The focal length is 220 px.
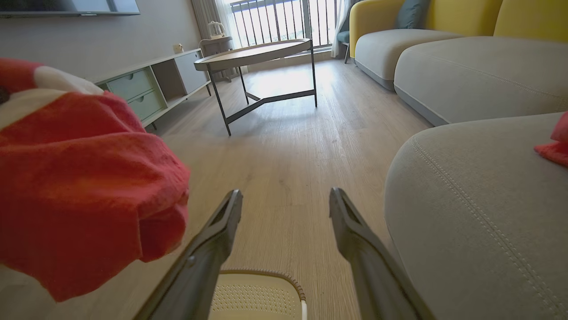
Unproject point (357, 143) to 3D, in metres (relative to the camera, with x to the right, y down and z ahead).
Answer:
(0.377, -0.076, 1.127)

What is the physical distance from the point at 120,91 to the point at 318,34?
2968mm

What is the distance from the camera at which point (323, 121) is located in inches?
56.95

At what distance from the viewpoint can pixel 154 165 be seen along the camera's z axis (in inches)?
5.96

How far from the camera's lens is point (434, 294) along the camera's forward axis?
0.32 m

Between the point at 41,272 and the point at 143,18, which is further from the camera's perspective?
the point at 143,18

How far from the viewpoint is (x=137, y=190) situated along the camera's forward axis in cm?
13.3

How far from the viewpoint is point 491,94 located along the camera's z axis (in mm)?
687

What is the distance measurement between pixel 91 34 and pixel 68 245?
214.9 cm

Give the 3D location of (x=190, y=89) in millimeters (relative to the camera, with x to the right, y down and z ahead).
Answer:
(-904, -664, 2103)

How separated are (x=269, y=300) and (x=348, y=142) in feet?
2.90

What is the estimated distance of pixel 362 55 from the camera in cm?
214.8

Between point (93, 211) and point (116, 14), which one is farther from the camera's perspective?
point (116, 14)

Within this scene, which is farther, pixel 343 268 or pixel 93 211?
pixel 343 268

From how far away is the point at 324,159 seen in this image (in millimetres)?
1058

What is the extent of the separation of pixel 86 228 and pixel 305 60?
3619mm

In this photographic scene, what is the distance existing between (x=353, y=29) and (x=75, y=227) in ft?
9.68

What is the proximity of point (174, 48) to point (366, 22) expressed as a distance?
207.9cm

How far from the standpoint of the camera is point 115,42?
1743 mm

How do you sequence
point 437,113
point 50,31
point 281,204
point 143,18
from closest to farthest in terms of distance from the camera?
point 281,204, point 437,113, point 50,31, point 143,18

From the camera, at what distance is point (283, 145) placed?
1.26 m

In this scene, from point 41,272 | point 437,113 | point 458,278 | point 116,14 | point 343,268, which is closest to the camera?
point 41,272

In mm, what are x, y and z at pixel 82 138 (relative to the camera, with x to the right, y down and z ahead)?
(-119, -12, 126)
